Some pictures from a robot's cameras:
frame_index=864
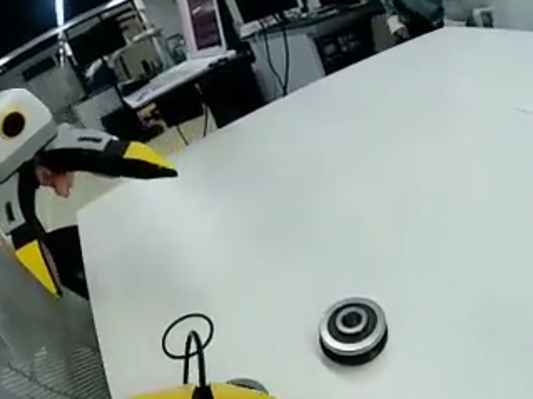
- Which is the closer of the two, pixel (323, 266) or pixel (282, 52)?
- Pixel (323, 266).
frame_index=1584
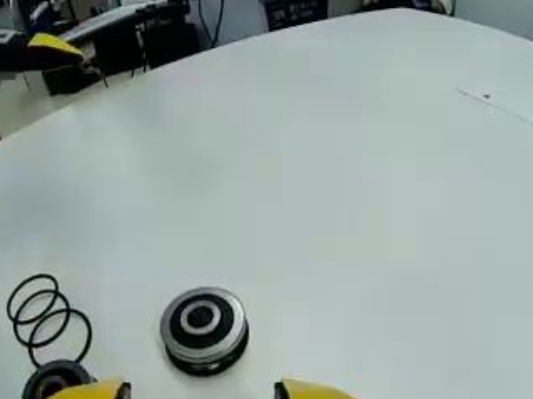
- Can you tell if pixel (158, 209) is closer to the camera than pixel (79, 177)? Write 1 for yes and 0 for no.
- 1
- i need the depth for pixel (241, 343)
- About 15.5 centimetres.
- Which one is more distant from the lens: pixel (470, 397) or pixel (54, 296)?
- Pixel (54, 296).
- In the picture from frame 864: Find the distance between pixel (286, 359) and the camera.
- About 21.4 centimetres.
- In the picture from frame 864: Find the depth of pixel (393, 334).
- About 20.6 centimetres.
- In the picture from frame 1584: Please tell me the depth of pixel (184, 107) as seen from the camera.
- About 41.5 centimetres.
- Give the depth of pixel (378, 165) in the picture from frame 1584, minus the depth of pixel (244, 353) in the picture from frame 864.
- 4.9 centimetres.
